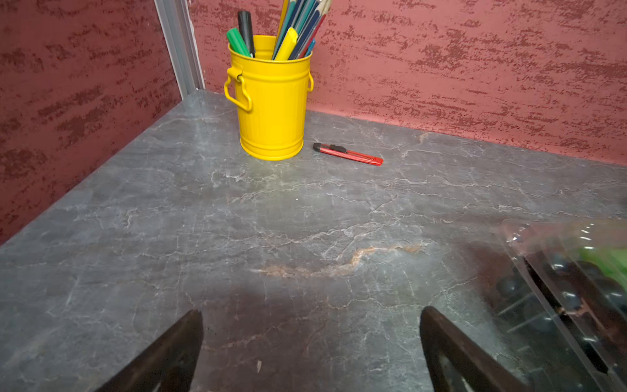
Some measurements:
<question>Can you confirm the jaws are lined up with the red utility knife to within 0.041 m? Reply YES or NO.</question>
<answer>NO</answer>
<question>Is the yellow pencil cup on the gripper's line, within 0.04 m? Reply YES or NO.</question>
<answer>NO</answer>
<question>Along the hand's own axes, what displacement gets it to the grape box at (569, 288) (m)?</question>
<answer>Right: 0.162 m, down: 0.024 m, forward: 0.035 m</answer>
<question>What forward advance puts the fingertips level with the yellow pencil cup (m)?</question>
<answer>0.199 m</answer>
